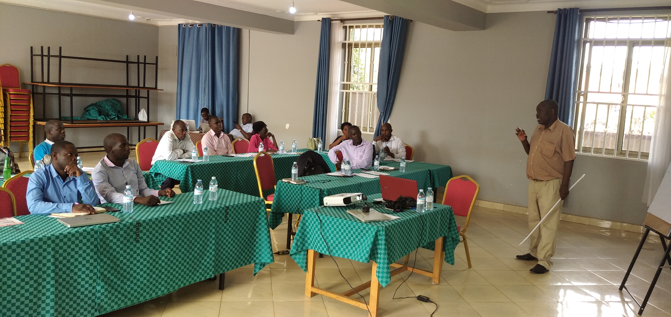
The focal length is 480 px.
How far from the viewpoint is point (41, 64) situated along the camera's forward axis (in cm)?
973

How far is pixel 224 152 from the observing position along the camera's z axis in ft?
23.0

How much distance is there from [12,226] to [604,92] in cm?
679

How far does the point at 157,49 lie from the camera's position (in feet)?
37.8

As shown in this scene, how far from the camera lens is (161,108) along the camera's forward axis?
11664 mm

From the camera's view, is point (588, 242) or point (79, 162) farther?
point (588, 242)

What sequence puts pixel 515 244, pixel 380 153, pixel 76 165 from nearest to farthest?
pixel 76 165, pixel 515 244, pixel 380 153

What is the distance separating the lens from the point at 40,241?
8.50 ft

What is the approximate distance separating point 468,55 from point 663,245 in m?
4.07

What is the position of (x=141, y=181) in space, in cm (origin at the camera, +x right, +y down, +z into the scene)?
(-158, 19, 394)

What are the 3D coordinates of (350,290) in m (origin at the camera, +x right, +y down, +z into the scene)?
(0.12, 1.02, 3.73)

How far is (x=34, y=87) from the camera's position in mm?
9734

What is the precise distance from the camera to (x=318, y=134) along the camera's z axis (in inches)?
347

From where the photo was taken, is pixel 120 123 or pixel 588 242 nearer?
pixel 588 242

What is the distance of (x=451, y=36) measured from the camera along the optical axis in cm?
743

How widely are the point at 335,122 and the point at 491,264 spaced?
4.66 metres

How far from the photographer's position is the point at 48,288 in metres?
2.63

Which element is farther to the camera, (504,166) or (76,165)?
(504,166)

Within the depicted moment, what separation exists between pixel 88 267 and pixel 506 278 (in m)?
3.42

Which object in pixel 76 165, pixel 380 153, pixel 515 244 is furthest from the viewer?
pixel 380 153

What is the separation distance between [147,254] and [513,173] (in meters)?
5.60

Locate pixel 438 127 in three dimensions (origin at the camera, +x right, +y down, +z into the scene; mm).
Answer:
(1651, -494, 7723)

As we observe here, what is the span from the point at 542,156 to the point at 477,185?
0.76m
